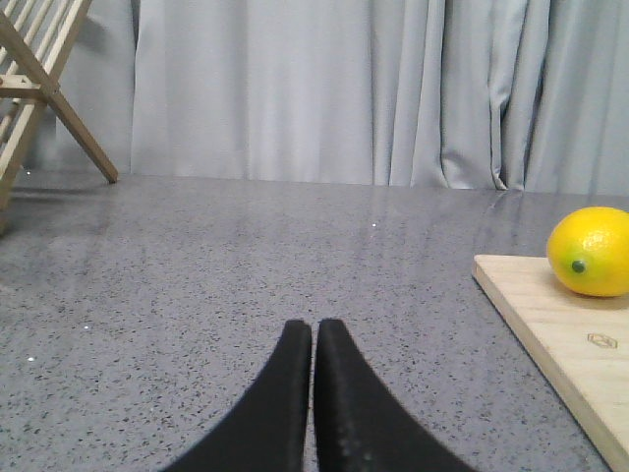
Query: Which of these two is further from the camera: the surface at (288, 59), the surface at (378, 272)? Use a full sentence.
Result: Between the surface at (288, 59) and the surface at (378, 272), the greater distance from the camera belongs to the surface at (288, 59).
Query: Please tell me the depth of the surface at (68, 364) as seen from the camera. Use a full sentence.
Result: From the lens, the surface at (68, 364) is about 28.3 centimeters away.
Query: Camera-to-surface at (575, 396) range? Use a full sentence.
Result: Measured from the camera, the surface at (575, 396) is 25.4 centimeters away.
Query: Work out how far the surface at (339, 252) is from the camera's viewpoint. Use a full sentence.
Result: The depth of the surface at (339, 252) is 46.4 centimeters.
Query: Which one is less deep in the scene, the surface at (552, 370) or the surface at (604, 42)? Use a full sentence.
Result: Of the surface at (552, 370) and the surface at (604, 42), nearest the camera position is the surface at (552, 370).
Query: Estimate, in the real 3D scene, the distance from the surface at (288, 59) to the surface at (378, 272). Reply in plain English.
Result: Straight-line distance, the surface at (288, 59) to the surface at (378, 272): 40.0 centimeters.
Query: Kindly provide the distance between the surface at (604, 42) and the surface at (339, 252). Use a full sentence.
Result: A straight line from the surface at (604, 42) to the surface at (339, 252) would be 56.2 centimeters long.
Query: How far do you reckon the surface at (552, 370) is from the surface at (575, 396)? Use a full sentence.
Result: In the real scene, the surface at (552, 370) and the surface at (575, 396) are separated by 2.5 centimeters, point to point.
